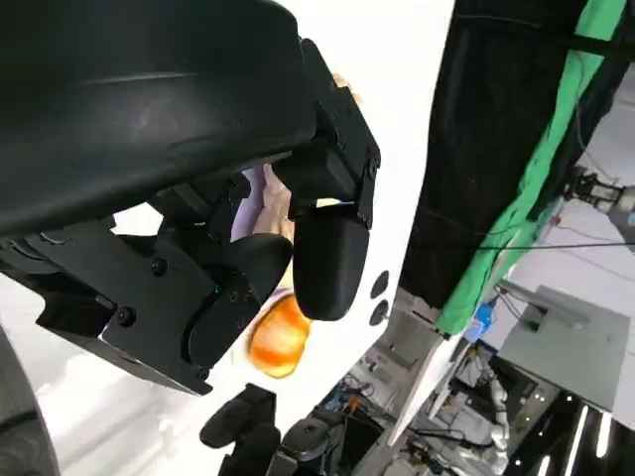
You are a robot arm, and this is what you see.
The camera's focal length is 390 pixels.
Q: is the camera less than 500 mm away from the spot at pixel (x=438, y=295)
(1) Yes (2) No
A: 2
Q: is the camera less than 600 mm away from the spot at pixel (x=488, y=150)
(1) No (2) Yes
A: 1
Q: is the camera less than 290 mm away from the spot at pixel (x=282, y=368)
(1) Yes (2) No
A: 2
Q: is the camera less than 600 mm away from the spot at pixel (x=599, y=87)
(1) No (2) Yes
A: 1
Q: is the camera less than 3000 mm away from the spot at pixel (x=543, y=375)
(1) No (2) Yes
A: 2
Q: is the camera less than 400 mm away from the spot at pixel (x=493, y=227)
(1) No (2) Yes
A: 1
